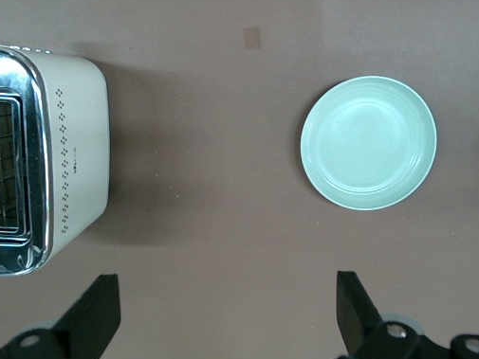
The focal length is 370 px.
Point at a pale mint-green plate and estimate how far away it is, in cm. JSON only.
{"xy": [369, 131], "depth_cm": 54.8}
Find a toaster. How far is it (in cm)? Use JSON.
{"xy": [27, 114], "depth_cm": 36.8}
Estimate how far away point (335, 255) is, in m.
0.587
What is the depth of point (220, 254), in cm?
58.8
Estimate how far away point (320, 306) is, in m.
0.602
